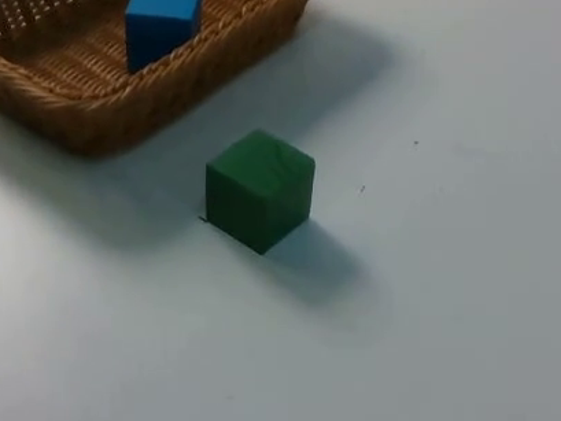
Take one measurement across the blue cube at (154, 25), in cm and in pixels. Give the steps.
Actual size ≈ 5.4 cm
Edges: (125, 25), (199, 25)
Size in pixels = 199 - 125 = 74 px
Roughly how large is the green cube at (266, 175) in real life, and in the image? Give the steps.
Actual size ≈ 6.6 cm
Edges: (230, 234), (287, 144)
Size in pixels = √((287 - 230)² + (234 - 144)²) = 107 px
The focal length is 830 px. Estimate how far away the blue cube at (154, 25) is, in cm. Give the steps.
Distance from the camera = focal length × actual size / size in pixels = 830 × 5.4 / 74 = 60.6 cm
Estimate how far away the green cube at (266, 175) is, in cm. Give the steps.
Distance from the camera = focal length × actual size / size in pixels = 830 × 6.6 / 107 = 51.2 cm
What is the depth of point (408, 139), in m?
0.607
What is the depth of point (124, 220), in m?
0.558
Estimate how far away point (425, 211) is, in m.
0.557
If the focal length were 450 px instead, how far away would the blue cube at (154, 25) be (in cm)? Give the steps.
Distance from the camera = focal length × actual size / size in pixels = 450 × 5.4 / 74 = 32.8 cm
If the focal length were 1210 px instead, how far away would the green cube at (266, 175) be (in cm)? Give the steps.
Distance from the camera = focal length × actual size / size in pixels = 1210 × 6.6 / 107 = 74.6 cm
